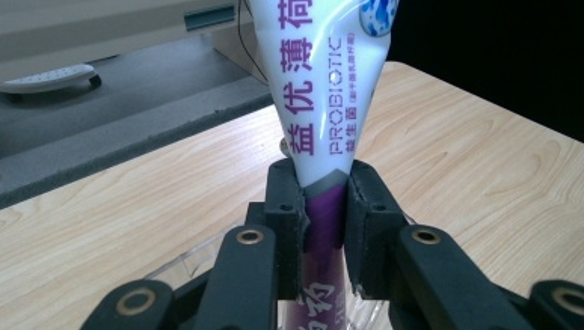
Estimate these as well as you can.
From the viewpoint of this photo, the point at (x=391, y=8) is 0.08 m away.
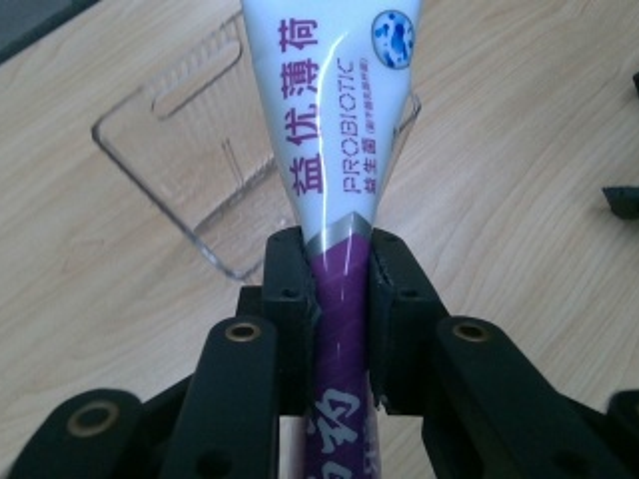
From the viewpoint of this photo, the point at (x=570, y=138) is 0.30 m away.
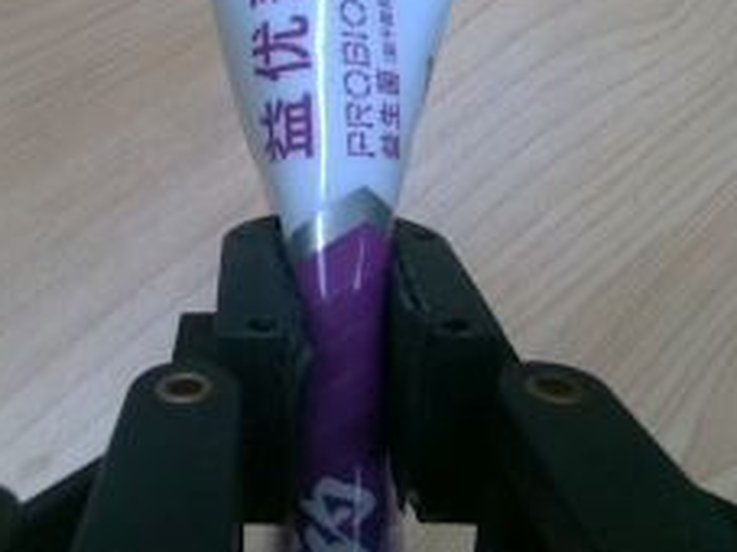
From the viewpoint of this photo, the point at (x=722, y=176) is 0.22 m away.
